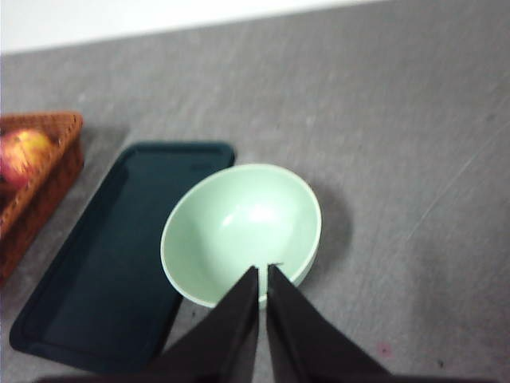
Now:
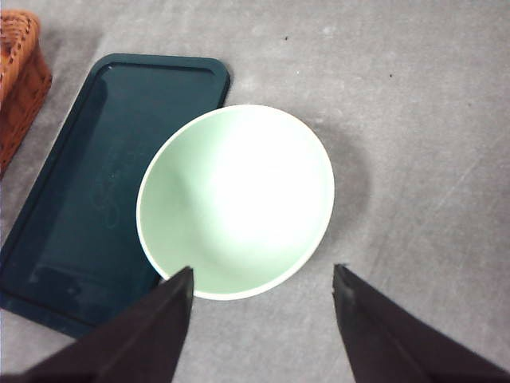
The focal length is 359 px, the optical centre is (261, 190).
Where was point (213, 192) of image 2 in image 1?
[221, 241]
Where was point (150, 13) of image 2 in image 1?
[169, 114]
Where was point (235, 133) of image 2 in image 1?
[240, 190]
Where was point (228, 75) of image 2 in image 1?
[232, 153]
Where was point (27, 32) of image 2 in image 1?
[73, 125]
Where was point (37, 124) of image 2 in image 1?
[68, 198]
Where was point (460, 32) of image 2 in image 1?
[409, 116]
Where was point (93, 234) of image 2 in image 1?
[114, 282]
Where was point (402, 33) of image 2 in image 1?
[366, 119]
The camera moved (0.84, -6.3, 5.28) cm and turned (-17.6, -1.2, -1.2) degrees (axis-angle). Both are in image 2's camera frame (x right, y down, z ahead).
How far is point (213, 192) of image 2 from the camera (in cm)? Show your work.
In image 1: (221, 241)
Lens distortion: small
Corrected for the turn = (221, 241) rotated by (17.6, 1.2, 1.2) degrees = (229, 129)
Parallax in y = 129 - 192 = -63 px
Pixels from centre = 129 - 190 = -61 px
Depth = (focal length × move down - pixels from centre × move ahead) / parallax = (359 × (-6.3) - (-61) × 5.28) / (-63) = (-2261.7 - (-322.08)) / (-63) = -1939.62 / (-63) = 30.8 cm
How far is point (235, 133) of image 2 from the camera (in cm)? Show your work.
In image 1: (240, 190)
Lens distortion: small
Corrected for the turn = (240, 190) rotated by (17.6, 1.2, 1.2) degrees = (248, 76)
Parallax in y = 76 - 133 = -57 px
Pixels from centre = 76 - 190 = -114 px
Depth = (focal length × move down - pixels from centre × move ahead) / parallax = (359 × (-6.3) - (-114) × 5.28) / (-57) = (-2261.7 - (-601.92)) / (-57) = -1659.78 / (-57) = 29.1 cm
